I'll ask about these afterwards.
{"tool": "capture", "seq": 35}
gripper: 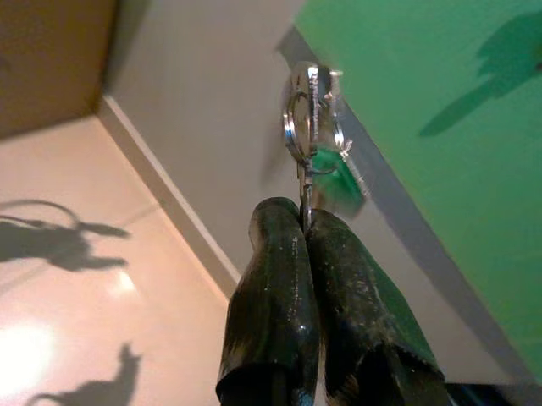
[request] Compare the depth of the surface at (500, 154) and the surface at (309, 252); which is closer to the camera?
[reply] the surface at (309, 252)
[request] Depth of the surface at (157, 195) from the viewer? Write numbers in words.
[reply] ninety centimetres
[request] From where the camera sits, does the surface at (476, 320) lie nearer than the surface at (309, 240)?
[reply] no
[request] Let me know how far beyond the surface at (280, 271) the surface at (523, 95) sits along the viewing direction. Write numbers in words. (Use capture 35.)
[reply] twenty-seven centimetres
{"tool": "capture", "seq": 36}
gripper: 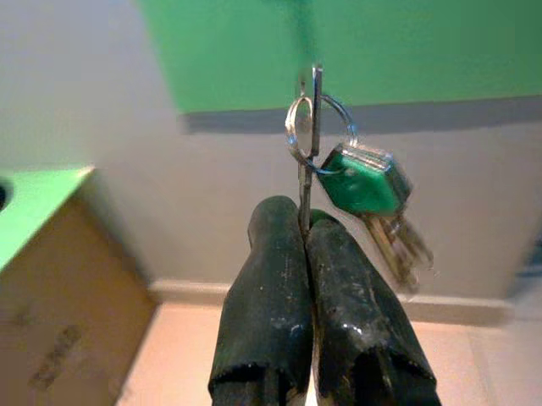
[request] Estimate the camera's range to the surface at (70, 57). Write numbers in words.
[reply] fifty-five centimetres
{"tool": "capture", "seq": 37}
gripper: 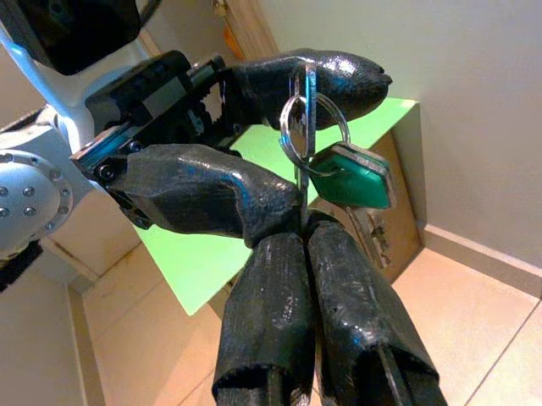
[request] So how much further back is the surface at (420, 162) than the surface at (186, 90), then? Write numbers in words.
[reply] sixty-nine centimetres
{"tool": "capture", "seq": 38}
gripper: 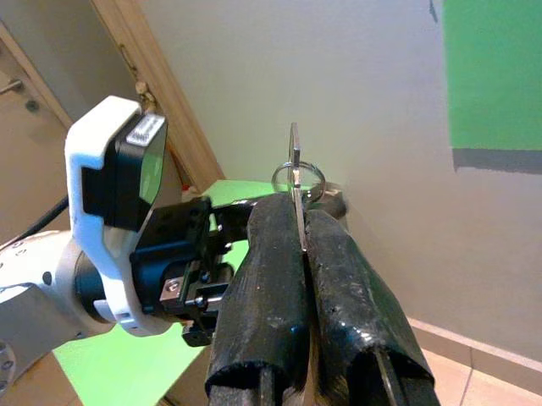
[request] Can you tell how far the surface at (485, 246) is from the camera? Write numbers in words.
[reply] sixty-three centimetres
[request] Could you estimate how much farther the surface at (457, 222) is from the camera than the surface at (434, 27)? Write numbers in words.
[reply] seventeen centimetres
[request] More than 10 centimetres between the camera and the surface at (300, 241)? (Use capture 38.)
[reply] no
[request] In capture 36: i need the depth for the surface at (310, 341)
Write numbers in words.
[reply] six centimetres
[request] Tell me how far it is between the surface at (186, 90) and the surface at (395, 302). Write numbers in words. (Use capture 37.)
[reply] eleven centimetres
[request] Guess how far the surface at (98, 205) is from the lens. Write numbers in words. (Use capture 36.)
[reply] seventy-eight centimetres
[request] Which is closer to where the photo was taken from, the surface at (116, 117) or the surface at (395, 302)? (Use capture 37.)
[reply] the surface at (395, 302)
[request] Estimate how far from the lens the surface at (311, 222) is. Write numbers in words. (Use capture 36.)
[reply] nine centimetres
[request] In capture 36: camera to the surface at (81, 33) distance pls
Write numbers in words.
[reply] fifty-two centimetres
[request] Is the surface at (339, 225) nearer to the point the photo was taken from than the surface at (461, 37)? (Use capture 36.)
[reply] yes
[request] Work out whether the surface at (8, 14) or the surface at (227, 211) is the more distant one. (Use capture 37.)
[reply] the surface at (8, 14)
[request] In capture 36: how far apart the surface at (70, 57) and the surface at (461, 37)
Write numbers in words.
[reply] fifty-eight centimetres
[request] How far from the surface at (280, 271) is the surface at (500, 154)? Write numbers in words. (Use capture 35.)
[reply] forty centimetres
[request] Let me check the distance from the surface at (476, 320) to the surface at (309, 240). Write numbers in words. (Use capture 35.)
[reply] fifty-two centimetres
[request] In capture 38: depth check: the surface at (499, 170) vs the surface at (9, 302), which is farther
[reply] the surface at (499, 170)
